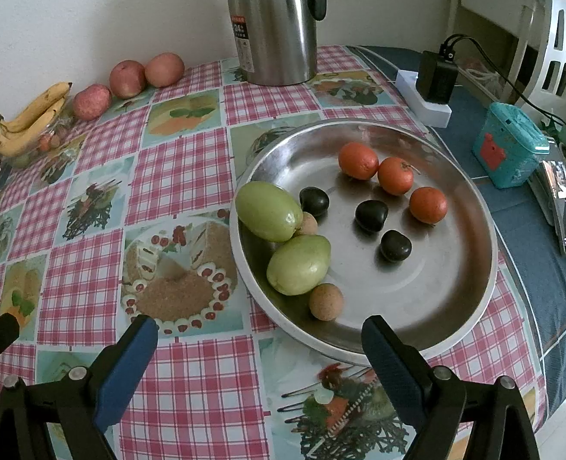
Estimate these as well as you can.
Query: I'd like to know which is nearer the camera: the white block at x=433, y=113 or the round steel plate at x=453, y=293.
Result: The round steel plate, I think.
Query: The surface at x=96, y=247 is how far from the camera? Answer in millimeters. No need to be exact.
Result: The depth is 234 millimeters.
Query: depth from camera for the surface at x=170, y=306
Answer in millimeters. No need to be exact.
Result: It's 200 millimeters away.
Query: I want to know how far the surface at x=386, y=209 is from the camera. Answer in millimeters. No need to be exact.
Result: Depth: 213 millimeters.
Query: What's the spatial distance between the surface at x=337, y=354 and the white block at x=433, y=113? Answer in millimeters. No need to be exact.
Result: Roughly 321 millimeters in a straight line.
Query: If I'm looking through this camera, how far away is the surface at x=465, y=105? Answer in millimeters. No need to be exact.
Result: I'd estimate 345 millimeters.
